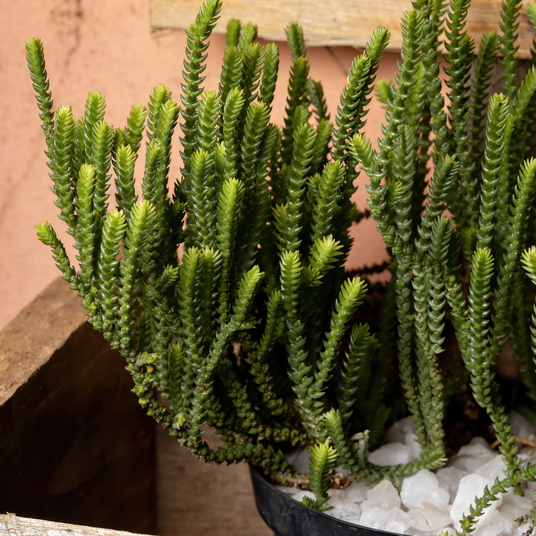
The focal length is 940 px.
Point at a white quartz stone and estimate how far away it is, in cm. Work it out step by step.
Pixel: (468, 497)
Edge pixels: (454, 527), (484, 478)
Apparent span = √((484 - 454)² + (527 - 478)²) = 57 px
Physical span ≈ 1.9 cm
Depth = focal length × physical span / apparent span = 940 × 1.9 / 57 = 31.3 cm
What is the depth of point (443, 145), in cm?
31.4
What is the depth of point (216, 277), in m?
0.278
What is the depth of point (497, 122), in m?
0.271
